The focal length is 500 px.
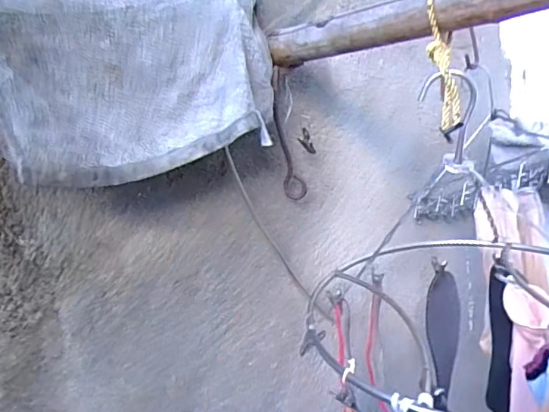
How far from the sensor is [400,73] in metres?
0.844

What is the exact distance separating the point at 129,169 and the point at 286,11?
0.346 metres

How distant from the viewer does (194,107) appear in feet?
1.778

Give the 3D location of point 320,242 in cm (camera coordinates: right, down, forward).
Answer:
(6.8, 5.4, 74.4)

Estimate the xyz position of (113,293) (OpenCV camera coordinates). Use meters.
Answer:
(-0.179, 0.097, 0.555)

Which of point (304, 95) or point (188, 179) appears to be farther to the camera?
point (304, 95)

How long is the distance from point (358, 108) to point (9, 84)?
0.509 meters

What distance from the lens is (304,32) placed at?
58.5 cm

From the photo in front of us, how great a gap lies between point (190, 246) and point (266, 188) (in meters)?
0.138

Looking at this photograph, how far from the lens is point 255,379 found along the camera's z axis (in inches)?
27.05

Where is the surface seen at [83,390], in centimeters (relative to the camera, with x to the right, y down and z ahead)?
(-20.6, 19.9, 54.0)

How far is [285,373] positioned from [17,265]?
398 mm

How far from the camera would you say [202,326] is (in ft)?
2.058

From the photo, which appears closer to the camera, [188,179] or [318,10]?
[188,179]

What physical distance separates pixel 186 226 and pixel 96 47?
23.2 cm

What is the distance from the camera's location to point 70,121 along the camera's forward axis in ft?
1.469

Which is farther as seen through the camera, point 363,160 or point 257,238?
point 363,160

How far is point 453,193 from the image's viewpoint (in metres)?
0.867

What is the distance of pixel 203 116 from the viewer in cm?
54.6

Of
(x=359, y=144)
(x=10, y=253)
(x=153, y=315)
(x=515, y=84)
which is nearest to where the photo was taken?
(x=10, y=253)

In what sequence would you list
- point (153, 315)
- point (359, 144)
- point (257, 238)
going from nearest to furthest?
point (153, 315) < point (257, 238) < point (359, 144)

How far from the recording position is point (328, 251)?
0.754 m

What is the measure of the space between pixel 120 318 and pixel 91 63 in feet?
0.912
